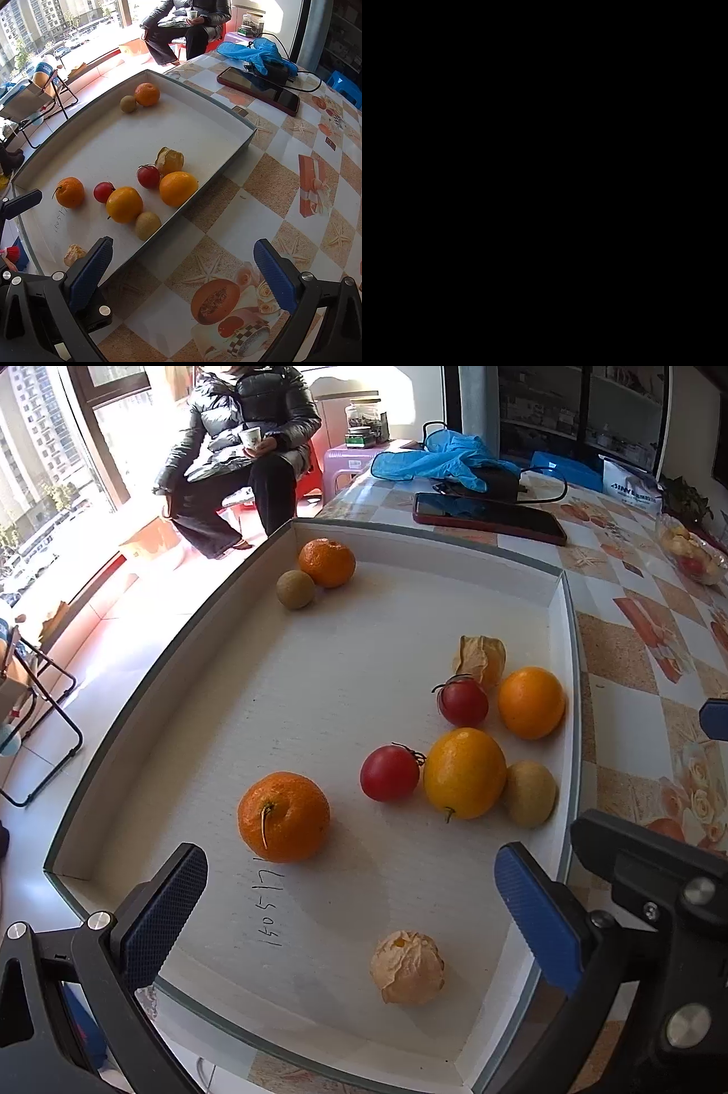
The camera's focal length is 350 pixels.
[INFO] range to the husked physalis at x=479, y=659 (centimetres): 15.7
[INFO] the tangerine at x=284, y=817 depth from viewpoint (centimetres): 11.4
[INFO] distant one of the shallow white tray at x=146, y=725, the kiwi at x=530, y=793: shallow white tray
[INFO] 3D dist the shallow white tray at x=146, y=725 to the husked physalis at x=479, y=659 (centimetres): 17.4
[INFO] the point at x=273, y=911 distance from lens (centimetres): 12.3
